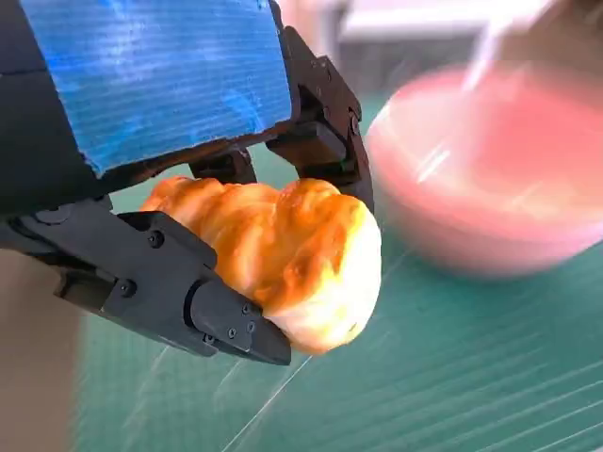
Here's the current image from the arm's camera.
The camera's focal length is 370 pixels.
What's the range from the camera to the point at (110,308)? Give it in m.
Around 0.072 metres.

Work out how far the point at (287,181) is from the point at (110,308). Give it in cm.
Around 36.3 centimetres.

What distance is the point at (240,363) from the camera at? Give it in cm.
Around 26.8 centimetres.

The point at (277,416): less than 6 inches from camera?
No.

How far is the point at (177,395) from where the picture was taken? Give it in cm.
Around 25.2 centimetres.

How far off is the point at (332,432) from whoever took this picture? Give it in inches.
Around 9.3 inches.

